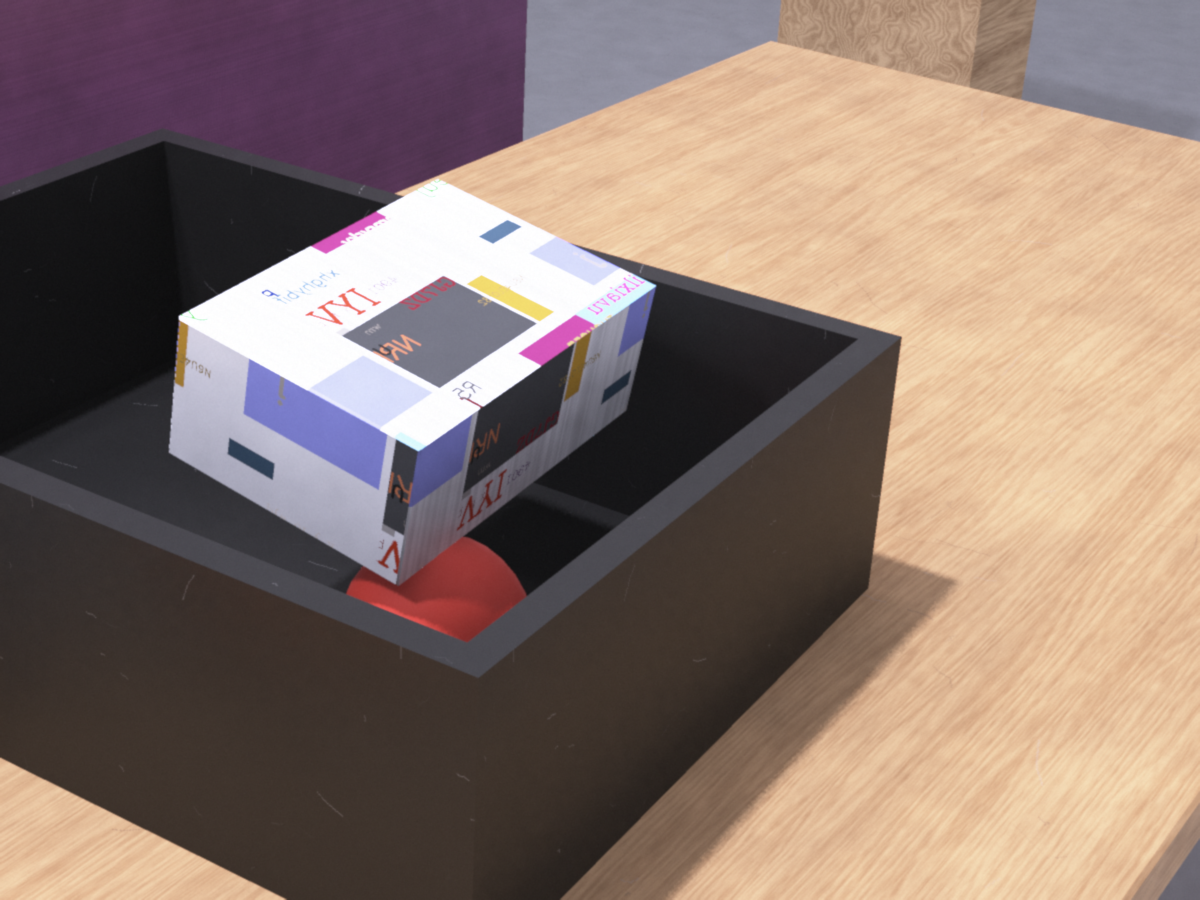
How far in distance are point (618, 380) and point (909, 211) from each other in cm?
52.7

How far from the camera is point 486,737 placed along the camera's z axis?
58.8cm

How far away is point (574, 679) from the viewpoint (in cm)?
62.9

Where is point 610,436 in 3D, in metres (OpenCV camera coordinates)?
(0.005, -0.006, 0.886)

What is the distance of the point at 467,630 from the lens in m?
0.708

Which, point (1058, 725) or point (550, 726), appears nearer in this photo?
point (550, 726)

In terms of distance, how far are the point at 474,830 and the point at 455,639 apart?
6.0cm

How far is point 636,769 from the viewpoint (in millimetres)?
694

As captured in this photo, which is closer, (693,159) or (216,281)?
(216,281)

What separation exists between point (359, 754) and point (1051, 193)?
0.837m

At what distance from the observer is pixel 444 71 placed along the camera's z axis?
1.674 m

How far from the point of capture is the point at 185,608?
2.076 feet

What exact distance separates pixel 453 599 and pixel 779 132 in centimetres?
76.4

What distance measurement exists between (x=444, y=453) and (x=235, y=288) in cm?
10.8

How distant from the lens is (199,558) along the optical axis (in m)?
0.624

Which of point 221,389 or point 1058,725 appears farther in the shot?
point 1058,725

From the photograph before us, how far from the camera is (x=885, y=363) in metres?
0.795

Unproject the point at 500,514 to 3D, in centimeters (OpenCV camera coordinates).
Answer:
(-4.5, 2.9, 89.3)

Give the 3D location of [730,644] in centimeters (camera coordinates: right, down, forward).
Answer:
(4.9, 7.3, 73.7)

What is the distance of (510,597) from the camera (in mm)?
724

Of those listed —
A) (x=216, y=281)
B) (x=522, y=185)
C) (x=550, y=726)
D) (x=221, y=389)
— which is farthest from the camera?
(x=522, y=185)

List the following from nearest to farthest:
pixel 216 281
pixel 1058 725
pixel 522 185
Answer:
1. pixel 1058 725
2. pixel 216 281
3. pixel 522 185

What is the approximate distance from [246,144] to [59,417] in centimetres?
58.6
